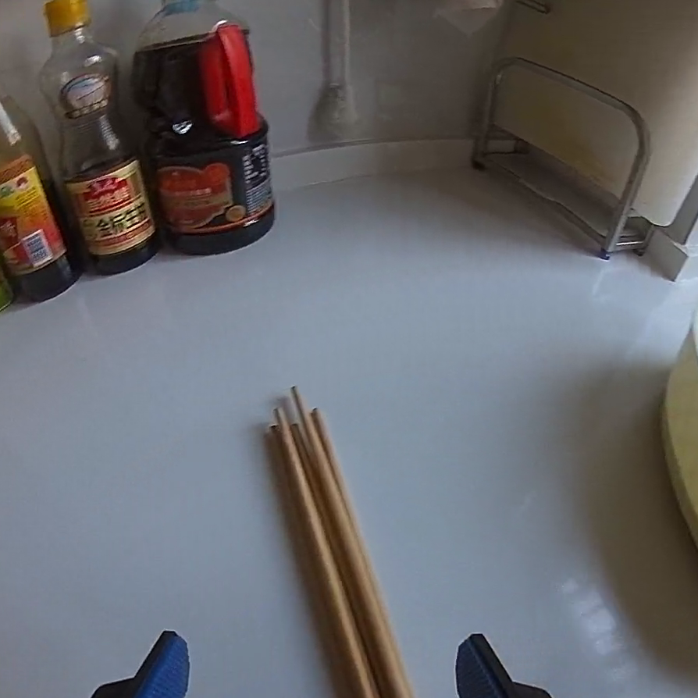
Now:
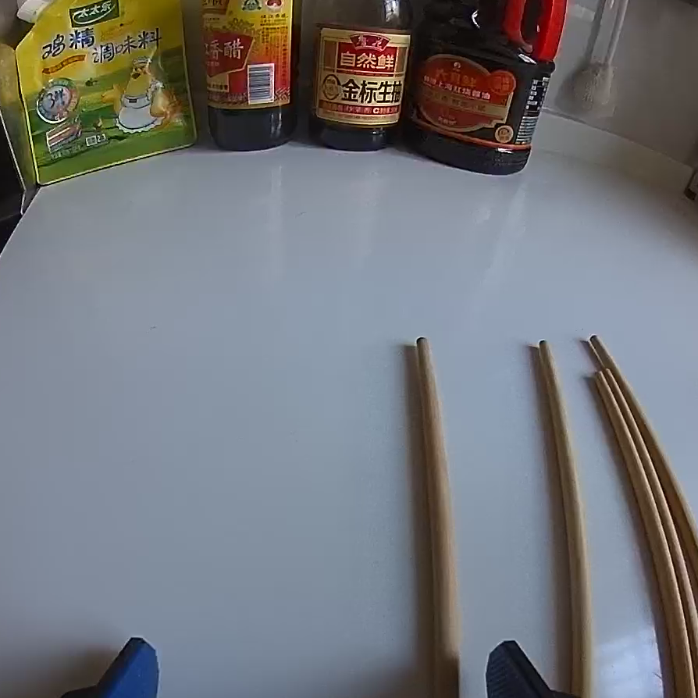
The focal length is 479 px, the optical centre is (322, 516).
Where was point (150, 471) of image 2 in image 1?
[10, 586]
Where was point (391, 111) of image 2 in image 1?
[143, 229]
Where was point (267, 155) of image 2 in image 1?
[68, 294]
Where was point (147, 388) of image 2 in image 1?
[2, 534]
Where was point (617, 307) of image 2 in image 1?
[327, 350]
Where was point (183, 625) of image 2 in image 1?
[38, 668]
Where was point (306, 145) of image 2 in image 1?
[93, 277]
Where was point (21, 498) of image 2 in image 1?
out of view
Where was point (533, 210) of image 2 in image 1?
[270, 275]
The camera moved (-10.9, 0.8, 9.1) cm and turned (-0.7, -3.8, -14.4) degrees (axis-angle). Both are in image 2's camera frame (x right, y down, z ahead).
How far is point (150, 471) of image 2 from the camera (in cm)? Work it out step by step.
Match in image 1: (10, 586)
Lens distortion: too large to triangulate
Estimated depth ≈ 14.8 cm
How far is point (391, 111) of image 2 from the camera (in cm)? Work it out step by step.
Match in image 1: (143, 229)
Lens distortion: too large to triangulate
Estimated depth ≈ 24.0 cm
